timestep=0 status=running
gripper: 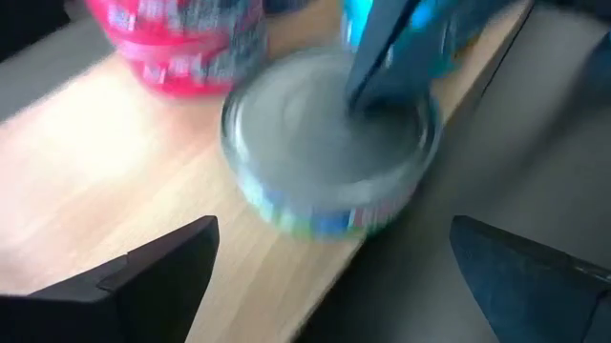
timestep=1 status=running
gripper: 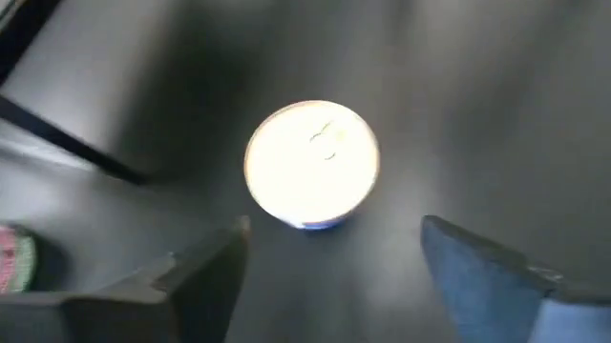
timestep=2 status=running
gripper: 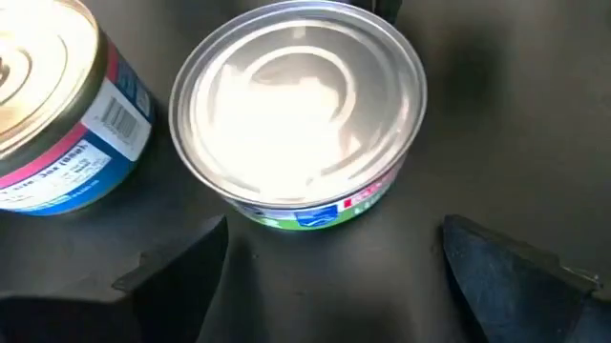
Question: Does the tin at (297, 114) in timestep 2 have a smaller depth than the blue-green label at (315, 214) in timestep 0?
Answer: Yep

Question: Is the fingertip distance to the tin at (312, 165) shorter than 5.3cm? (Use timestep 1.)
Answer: Nope

